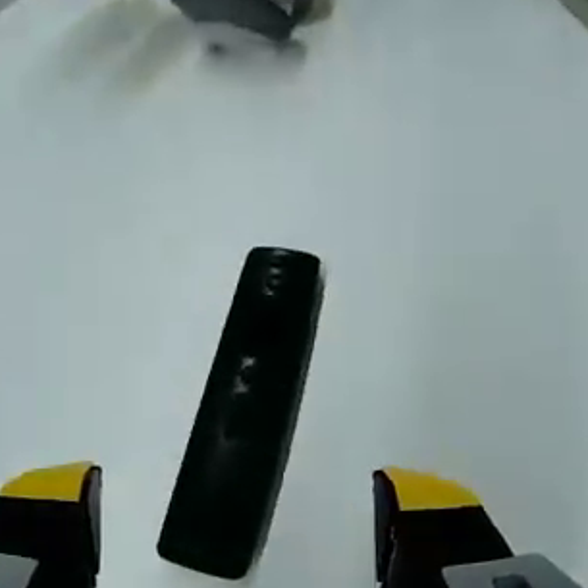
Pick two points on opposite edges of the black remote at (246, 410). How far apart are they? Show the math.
Real size ≈ 3.9 cm
Edges: (203, 398), (294, 424)
Apparent size = √((294 − 203)² + (424 − 398)²) = 95 px
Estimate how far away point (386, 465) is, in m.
0.148
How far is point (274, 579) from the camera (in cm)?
12.7
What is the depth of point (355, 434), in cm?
15.7
